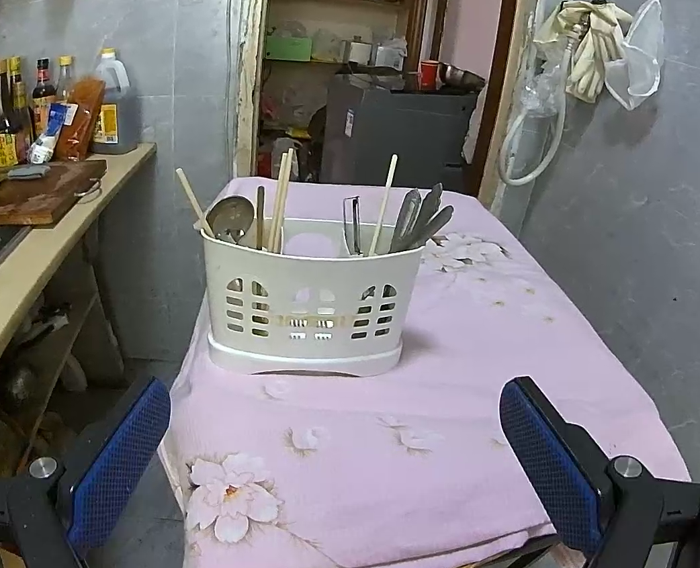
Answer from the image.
> The point at column 191, row 237 and the point at column 459, row 84: which one is nearer to the camera?
The point at column 191, row 237
> At what distance from the camera does the point at column 23, row 83 appear?
68.5 cm
> which is deeper the point at column 663, row 417 or the point at column 540, row 525
The point at column 663, row 417
> Find which of the point at column 564, row 187 and the point at column 290, row 117 lies farther from the camera.
The point at column 290, row 117
> Let me check the distance from the point at column 459, row 84 to the point at column 564, row 187.
66.7 cm
